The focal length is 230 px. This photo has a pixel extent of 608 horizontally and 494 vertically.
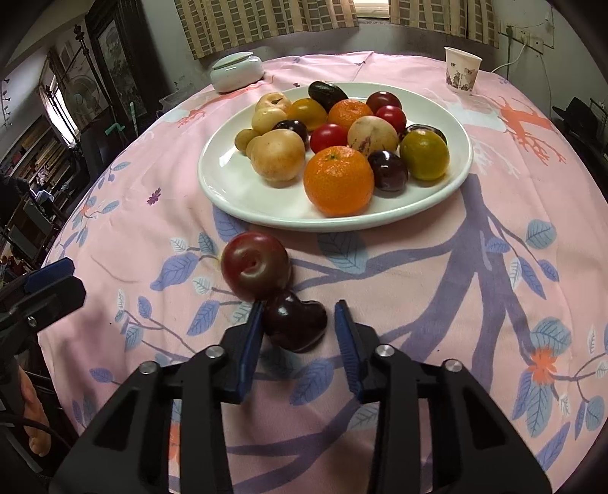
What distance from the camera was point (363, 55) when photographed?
440mm

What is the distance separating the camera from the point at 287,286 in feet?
0.454

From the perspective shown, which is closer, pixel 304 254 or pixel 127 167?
pixel 304 254

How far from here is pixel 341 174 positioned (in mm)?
132

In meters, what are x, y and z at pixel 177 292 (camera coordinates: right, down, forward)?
(-0.091, 0.032, 0.152)

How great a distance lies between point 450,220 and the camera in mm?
141

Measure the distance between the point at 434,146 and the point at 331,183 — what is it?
0.082 meters

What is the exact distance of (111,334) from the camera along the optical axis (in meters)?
0.142

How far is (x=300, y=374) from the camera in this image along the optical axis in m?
0.109

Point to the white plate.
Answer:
(265, 212)

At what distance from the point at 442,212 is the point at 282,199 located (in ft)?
0.403

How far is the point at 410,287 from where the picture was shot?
123mm

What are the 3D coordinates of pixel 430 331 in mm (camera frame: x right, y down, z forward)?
(70, 45, 107)

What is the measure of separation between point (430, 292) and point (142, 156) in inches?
18.57

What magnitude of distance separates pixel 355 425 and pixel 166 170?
0.339m

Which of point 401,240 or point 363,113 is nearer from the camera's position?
point 401,240

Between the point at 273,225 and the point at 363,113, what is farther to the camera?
the point at 363,113

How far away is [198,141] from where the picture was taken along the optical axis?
298 millimetres

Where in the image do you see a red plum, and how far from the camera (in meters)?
[255,265], 0.118 meters
